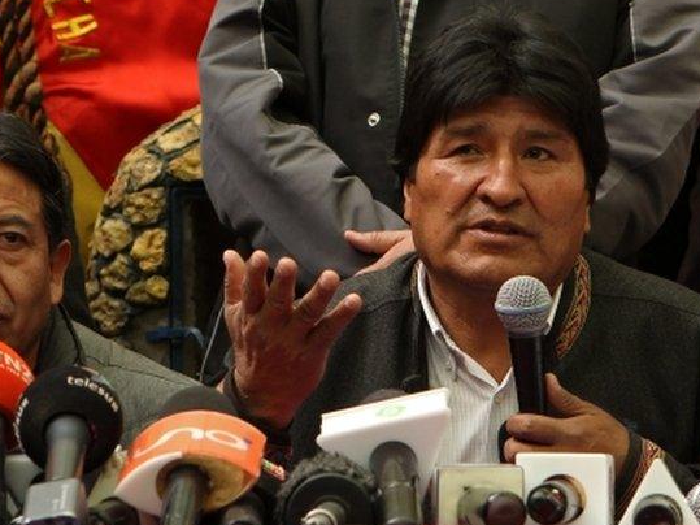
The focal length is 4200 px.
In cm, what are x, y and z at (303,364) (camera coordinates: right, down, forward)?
(-6, 14, 574)

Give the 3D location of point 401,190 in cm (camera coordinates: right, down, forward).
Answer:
(10, -13, 777)

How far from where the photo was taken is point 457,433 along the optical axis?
6.56 metres

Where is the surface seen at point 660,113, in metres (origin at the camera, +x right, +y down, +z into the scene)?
(0.57, -0.27, 7.68)

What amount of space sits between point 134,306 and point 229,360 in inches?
106

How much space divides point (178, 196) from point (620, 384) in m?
3.14

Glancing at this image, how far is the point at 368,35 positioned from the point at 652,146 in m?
0.63

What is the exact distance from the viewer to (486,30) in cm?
669

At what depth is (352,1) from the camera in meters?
7.96

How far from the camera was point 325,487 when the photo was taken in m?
4.21

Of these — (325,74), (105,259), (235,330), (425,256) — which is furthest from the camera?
(105,259)

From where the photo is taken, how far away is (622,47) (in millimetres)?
7910

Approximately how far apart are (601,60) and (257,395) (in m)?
2.34

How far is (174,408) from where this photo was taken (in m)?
4.66

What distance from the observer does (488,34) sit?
6682mm

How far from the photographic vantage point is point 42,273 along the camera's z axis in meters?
6.71

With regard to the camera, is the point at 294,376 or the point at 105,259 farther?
the point at 105,259

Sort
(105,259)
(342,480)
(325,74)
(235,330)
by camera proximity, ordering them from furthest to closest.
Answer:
(105,259) → (325,74) → (235,330) → (342,480)

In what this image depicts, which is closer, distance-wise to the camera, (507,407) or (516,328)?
(516,328)

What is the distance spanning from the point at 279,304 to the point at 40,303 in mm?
1150

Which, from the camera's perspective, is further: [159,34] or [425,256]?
[159,34]

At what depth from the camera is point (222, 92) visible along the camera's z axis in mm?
7871

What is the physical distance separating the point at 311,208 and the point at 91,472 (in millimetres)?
2879
